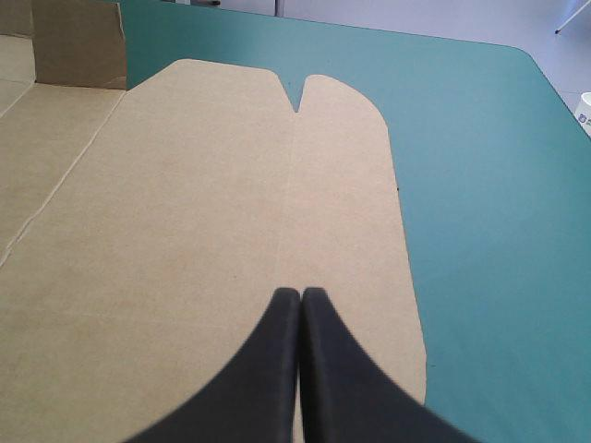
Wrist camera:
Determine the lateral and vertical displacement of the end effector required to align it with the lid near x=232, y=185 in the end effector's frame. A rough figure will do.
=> Shift 6cm to the left and 5cm down.
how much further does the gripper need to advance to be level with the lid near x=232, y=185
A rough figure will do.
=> Something like 27cm.
